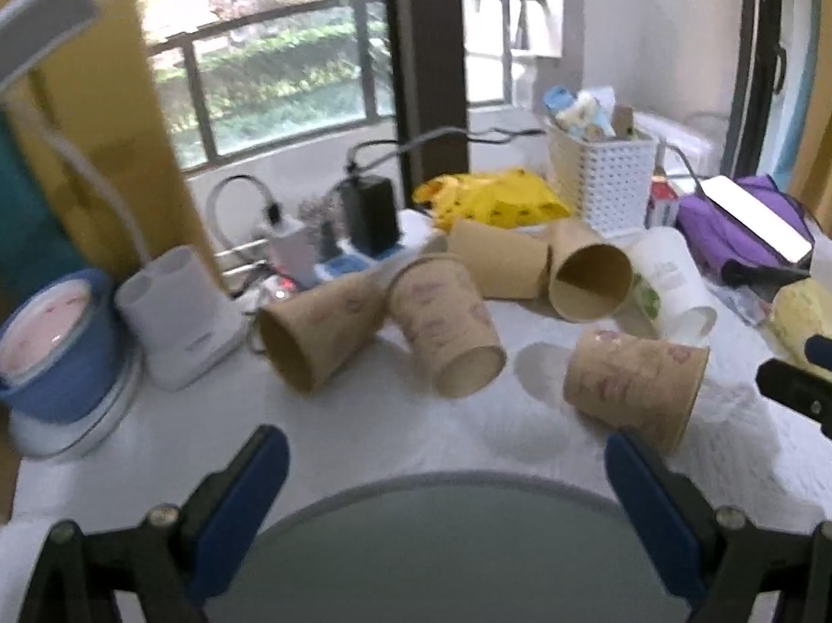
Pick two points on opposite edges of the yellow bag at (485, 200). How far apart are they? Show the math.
Real span ≈ 12.7 cm
Endpoints: (432, 206), (555, 194)
Apparent span = √((555 - 432)² + (206 - 194)²) = 124 px
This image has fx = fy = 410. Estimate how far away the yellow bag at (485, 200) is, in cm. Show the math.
Depth = focal length × real span / apparent span = 410 × 12.7 / 124 = 42.0 cm
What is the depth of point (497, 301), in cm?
36.5
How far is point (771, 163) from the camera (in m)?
0.863
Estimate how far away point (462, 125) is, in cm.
45.2
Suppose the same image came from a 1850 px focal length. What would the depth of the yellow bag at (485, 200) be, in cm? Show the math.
Depth = focal length × real span / apparent span = 1850 × 12.7 / 124 = 189.5 cm
